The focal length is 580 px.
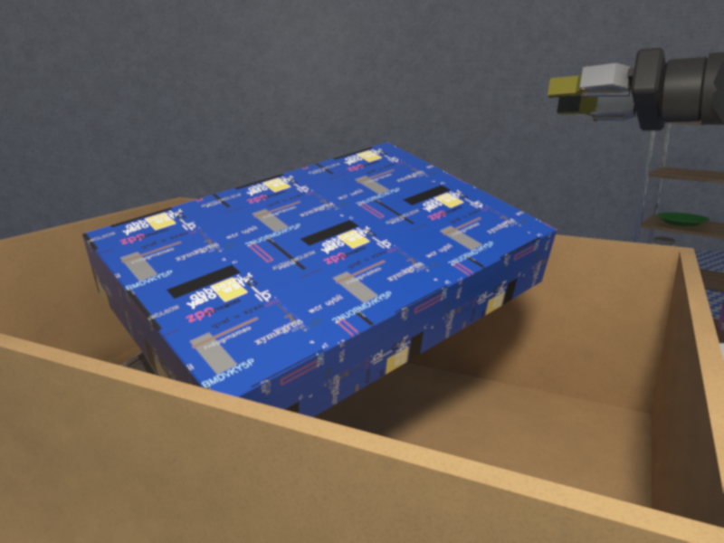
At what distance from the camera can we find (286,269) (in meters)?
0.388

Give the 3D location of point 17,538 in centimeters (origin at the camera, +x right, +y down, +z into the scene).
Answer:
(-22.9, 17.8, 38.2)

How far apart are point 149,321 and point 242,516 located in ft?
0.423

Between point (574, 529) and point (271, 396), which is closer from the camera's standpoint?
point (574, 529)

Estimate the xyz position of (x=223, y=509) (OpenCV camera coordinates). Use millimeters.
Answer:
(-68, 117, 282)

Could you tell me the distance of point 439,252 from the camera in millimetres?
414

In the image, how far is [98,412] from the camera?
30.4 centimetres

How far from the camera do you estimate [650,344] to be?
21.55 inches

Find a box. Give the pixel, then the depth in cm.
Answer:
(315,276), 38.3 cm

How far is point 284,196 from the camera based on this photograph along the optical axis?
0.468 metres

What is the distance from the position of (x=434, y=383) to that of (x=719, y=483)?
16.30 inches

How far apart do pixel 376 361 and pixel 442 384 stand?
273mm

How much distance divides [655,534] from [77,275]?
0.599m

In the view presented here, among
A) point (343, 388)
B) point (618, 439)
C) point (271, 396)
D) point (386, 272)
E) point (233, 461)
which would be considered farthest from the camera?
point (618, 439)

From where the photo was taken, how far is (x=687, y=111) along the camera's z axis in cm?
61.7

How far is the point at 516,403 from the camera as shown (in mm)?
585

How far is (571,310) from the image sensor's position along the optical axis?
0.571 metres

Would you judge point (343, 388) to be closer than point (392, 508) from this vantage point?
No
